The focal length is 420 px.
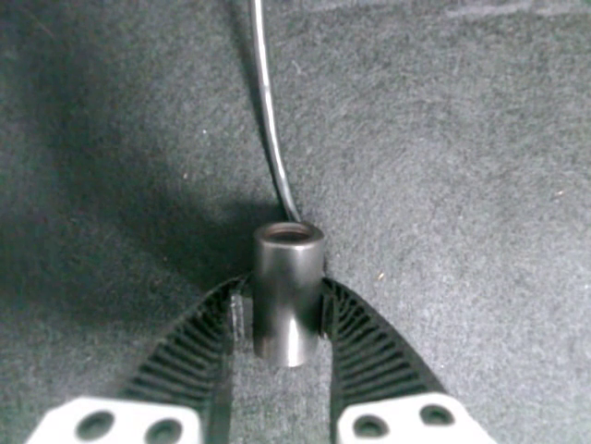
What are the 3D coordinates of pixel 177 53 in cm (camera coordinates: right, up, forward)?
(-3.2, 4.6, 11.9)

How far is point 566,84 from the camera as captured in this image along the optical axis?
0.124 m

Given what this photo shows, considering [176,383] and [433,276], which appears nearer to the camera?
[176,383]

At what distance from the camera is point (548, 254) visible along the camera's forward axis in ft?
0.428

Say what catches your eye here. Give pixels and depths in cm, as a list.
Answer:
- dark sleeve (288, 288): 10.5 cm

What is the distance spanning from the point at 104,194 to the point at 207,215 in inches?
1.19

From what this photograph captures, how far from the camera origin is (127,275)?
4.98 inches

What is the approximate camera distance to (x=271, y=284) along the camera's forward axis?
10.6cm

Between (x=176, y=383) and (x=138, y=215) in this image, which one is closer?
(x=176, y=383)

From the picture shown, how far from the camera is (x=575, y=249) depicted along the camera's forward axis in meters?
0.130

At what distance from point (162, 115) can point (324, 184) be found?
2.01 inches

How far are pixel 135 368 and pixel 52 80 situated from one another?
0.279 feet

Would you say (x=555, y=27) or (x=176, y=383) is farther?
(x=555, y=27)

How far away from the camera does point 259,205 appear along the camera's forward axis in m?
0.125

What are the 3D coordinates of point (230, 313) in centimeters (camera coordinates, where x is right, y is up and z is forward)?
(-1.5, -2.5, 10.6)

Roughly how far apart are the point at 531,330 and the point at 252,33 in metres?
0.125

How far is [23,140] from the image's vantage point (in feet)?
0.396

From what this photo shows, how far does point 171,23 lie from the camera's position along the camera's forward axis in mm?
118
